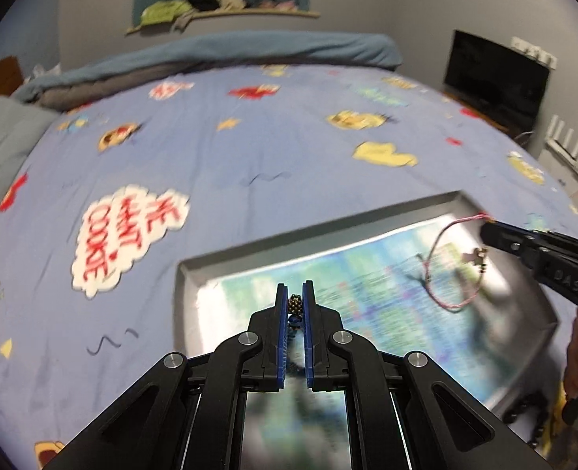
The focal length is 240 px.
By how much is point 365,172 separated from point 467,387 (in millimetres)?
267

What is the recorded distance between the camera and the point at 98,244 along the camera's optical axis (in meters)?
0.20

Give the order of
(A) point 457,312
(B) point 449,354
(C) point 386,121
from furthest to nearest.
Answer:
(C) point 386,121 → (A) point 457,312 → (B) point 449,354

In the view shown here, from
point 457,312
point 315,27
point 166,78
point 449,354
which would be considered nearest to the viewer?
point 449,354

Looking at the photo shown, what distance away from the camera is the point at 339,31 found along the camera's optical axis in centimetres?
161.7

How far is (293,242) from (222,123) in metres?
0.31

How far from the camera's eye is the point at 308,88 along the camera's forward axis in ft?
1.84

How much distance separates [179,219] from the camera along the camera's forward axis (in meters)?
0.23

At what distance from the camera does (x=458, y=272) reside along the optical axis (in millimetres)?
191

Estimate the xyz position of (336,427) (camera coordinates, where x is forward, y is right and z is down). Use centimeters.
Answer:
(11.8, 2.9, 12.3)

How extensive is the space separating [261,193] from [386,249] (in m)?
0.14

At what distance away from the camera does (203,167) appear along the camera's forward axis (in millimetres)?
300

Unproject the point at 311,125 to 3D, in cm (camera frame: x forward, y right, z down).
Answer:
(38.9, 3.8, -18.8)

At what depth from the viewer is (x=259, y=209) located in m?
0.25

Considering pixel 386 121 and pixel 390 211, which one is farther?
pixel 386 121

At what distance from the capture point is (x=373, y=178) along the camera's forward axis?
28.7 centimetres

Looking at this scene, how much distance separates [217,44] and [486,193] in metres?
0.99

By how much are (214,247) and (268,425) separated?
15.5 centimetres

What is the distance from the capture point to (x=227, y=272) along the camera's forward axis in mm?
190

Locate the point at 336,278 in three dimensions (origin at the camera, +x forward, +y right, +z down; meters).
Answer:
(0.195, 0.039, 0.036)

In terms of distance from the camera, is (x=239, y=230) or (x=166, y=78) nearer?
(x=239, y=230)

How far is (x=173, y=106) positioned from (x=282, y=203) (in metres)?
0.44
